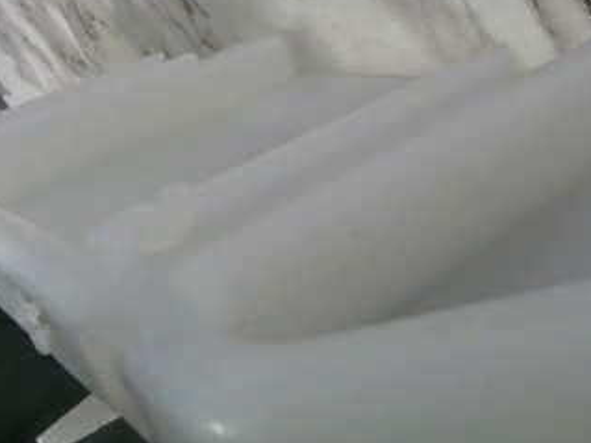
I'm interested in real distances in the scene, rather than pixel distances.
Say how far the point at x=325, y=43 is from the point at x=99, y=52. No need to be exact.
134 mm

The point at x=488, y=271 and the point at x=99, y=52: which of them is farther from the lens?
the point at x=99, y=52

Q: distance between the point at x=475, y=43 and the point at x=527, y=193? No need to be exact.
49 mm

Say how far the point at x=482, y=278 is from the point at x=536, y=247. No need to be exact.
6 mm

